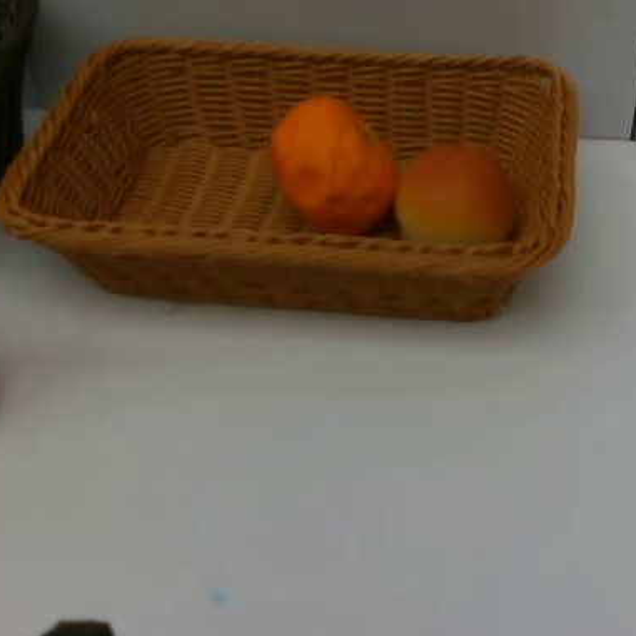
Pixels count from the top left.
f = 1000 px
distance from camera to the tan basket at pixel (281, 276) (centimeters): 51.5
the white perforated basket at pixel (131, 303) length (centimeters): Not visible
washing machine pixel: Not in view
